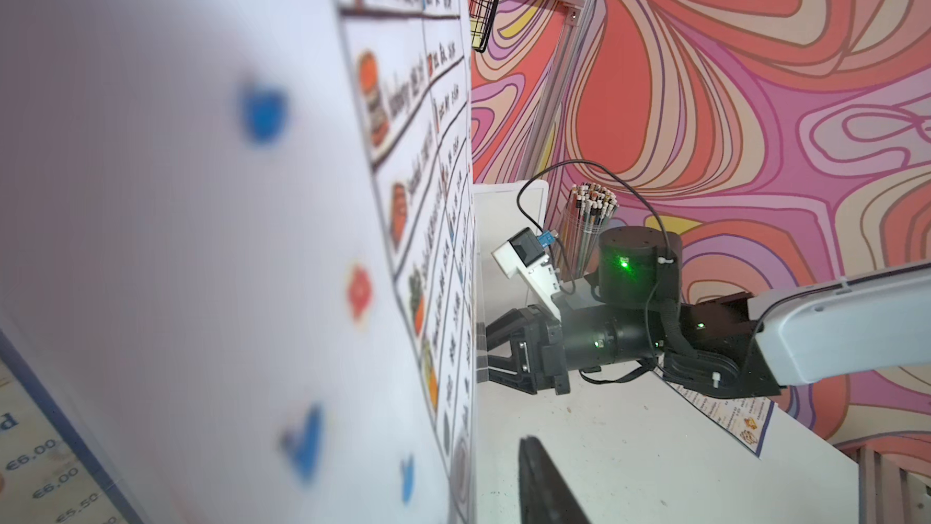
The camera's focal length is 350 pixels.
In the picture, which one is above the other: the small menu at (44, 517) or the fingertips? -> the fingertips
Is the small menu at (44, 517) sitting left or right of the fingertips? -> left
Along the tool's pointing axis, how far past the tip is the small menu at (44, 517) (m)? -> 0.024 m
